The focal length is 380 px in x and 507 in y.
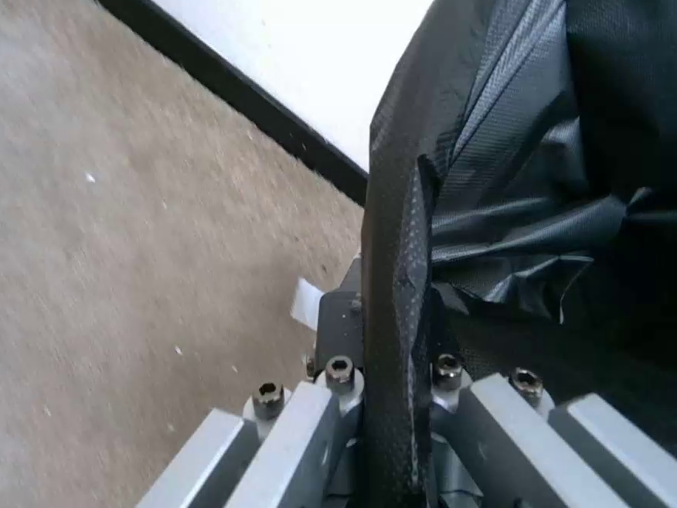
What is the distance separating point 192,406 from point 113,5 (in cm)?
43.8

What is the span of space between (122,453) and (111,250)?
173 millimetres

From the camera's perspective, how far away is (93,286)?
0.426 meters

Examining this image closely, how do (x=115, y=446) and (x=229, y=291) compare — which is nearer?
(x=115, y=446)

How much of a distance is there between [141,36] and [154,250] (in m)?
0.262

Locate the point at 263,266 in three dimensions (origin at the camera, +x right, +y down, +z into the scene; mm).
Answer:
(-106, 13, 541)

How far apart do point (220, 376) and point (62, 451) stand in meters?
0.158

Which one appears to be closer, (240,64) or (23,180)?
(23,180)

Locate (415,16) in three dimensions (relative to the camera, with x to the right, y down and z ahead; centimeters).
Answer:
(9.4, -21.6, 45.4)

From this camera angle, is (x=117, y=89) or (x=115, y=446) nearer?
(x=115, y=446)

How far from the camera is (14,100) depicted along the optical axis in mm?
449

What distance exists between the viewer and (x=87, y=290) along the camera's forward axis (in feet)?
1.385

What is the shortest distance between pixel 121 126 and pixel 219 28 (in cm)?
16.5

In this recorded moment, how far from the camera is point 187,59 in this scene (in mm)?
566

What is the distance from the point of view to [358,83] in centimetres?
52.9

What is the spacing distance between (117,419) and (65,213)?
0.622 feet

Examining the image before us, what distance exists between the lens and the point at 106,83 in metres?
0.513

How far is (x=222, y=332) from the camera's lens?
18.91 inches

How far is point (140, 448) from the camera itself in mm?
397

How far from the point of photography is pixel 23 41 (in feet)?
1.563

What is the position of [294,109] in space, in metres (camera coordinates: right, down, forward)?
(-0.067, -0.167, 0.582)
